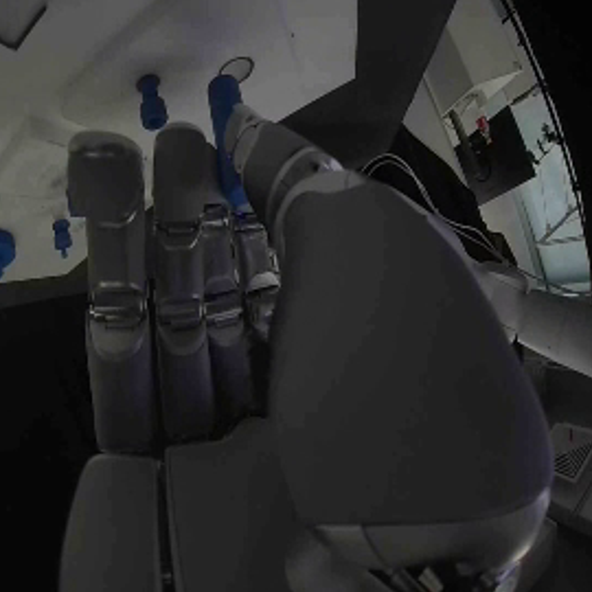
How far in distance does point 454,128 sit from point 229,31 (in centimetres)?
170.6

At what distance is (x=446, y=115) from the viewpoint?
1.395 m

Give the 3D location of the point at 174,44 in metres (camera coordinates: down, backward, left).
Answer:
(-0.088, -0.106, 0.057)

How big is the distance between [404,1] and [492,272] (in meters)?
0.416

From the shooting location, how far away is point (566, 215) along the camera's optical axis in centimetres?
245.4

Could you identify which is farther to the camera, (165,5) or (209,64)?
(209,64)

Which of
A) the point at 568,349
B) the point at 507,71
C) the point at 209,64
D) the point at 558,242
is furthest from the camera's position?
the point at 558,242

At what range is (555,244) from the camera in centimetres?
277.5

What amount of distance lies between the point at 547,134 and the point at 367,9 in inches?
140.94

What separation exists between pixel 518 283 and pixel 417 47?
1.262 feet

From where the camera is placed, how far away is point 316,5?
12.5 cm

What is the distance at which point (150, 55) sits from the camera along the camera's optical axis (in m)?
0.104

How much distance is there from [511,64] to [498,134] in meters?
0.346

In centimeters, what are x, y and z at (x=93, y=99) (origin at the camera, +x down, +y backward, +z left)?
(-7.2, -11.0, 10.1)

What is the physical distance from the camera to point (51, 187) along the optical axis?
146 mm

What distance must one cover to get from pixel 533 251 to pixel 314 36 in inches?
164.72

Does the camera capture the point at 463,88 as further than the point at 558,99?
Yes

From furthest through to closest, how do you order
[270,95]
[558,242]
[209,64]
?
[558,242] → [270,95] → [209,64]

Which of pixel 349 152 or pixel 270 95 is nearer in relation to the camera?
pixel 270 95

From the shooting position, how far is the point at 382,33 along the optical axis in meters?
0.177

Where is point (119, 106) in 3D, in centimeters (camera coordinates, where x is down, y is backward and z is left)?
(-7.5, -12.4, 9.4)

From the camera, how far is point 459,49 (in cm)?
112.6

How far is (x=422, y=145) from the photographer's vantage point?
4.514 feet
